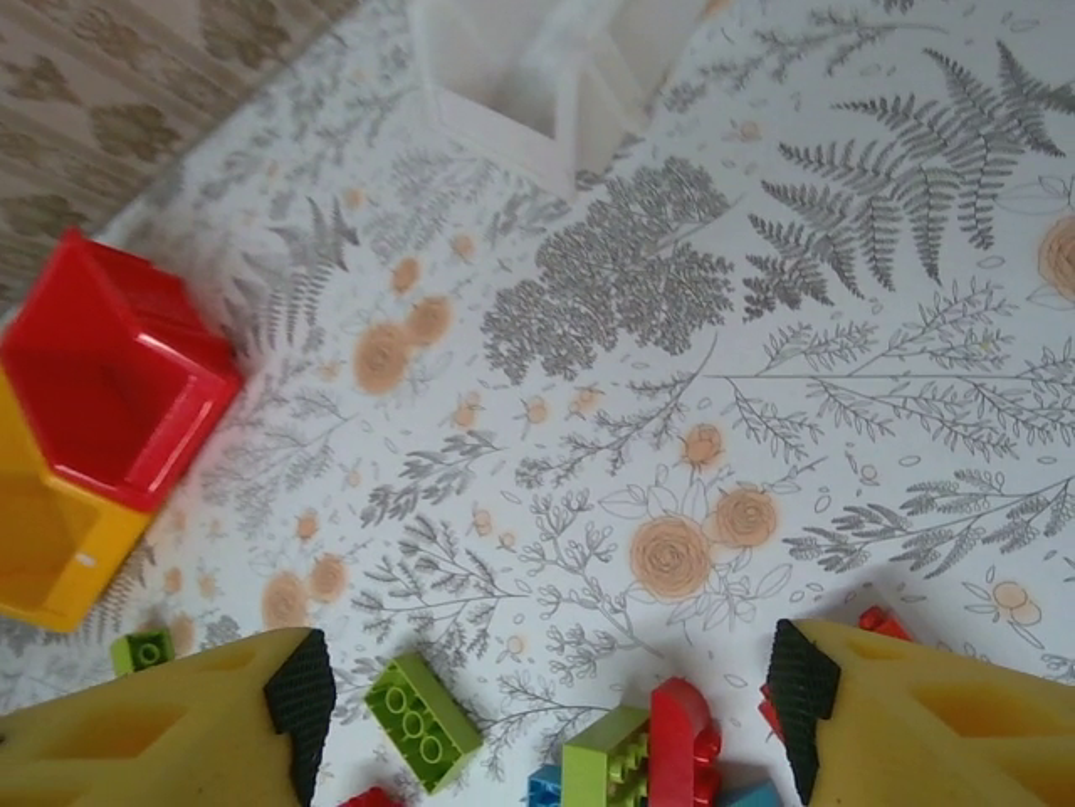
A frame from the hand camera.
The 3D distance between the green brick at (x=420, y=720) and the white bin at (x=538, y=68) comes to 38.0 centimetres.
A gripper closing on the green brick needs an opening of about 3.8 centimetres.
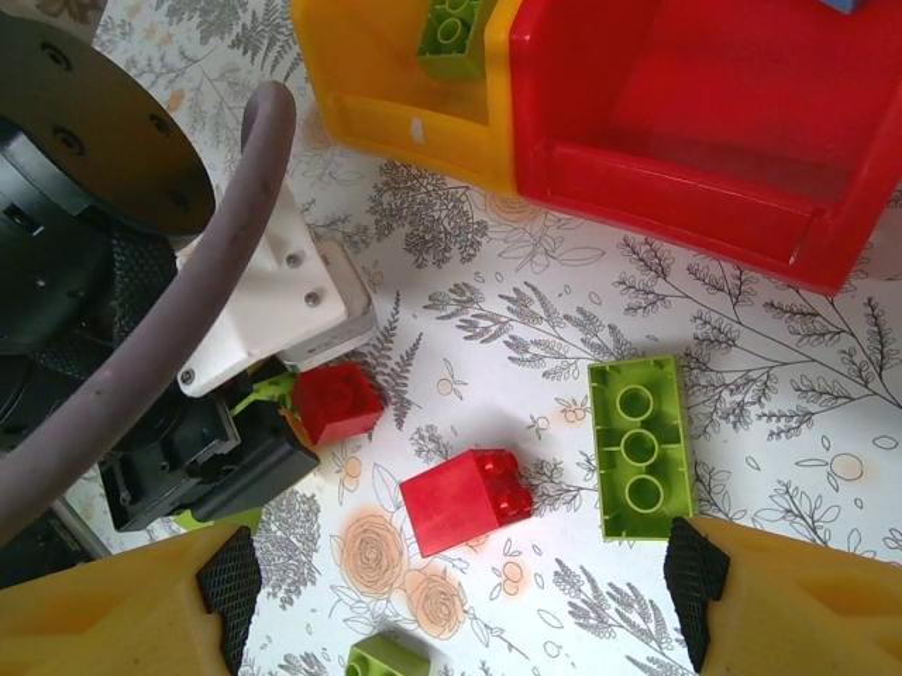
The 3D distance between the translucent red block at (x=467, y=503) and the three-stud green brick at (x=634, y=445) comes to 6.7 centimetres.
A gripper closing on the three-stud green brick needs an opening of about 3.2 centimetres.
